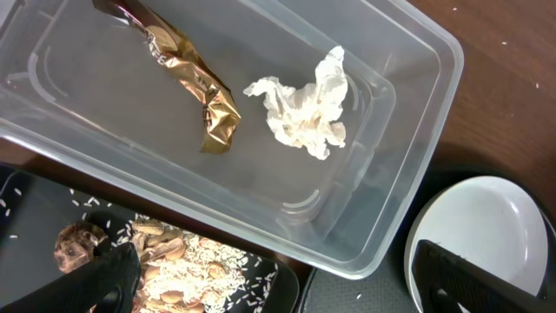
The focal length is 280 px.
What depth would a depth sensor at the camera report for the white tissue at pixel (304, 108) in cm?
~24.0 cm
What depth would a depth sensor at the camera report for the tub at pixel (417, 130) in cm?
~21.2 cm
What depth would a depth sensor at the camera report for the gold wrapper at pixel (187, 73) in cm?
~23.2 cm
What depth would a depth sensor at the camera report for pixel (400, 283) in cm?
~31.7 cm
